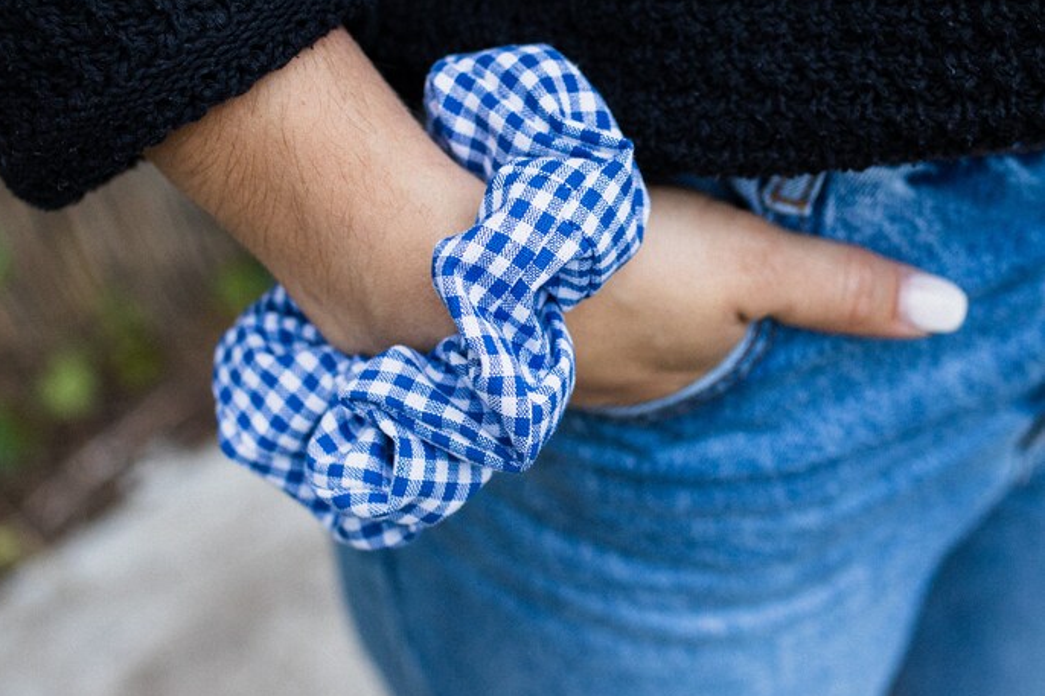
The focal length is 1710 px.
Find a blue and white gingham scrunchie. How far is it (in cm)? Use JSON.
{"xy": [488, 291], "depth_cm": 40.6}
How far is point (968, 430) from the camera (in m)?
0.491
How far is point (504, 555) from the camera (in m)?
0.510
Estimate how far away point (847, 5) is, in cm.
41.9
